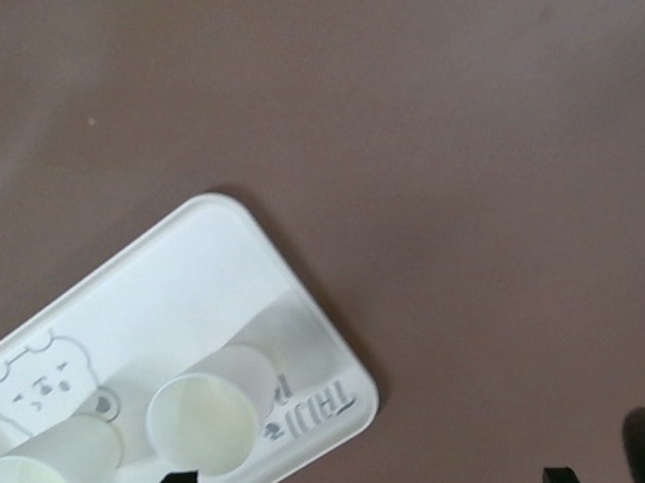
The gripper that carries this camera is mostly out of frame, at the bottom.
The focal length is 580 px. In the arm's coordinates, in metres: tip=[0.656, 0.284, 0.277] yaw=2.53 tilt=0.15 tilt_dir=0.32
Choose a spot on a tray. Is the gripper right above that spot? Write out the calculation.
Tray: at (212, 280)
Where the gripper would land: (424, 257)
Gap right in the image ≈ -0.162 m
Gap up in the image ≈ -0.017 m
Image right, in the arm's axes = (cos(yaw), sin(yaw)) = (cos(2.53), sin(2.53)) = (-0.819, 0.574)
Image up, in the arm's axes = (-sin(yaw), cos(yaw)) = (-0.574, -0.819)
Move = gap right × image right + gap up × image up = -0.162 × (-0.819, 0.574) + (-0.017) × (-0.574, -0.819) = (0.142, -0.079) m
Target = tip + move = (0.656, 0.284) + (0.142, -0.079) = (0.798, 0.205) m
Length of the move = √(0.142² + (-0.079)²) = 0.162 m
Lined up (within 0.02 m)? 0.162 ≥ 0.02, so no
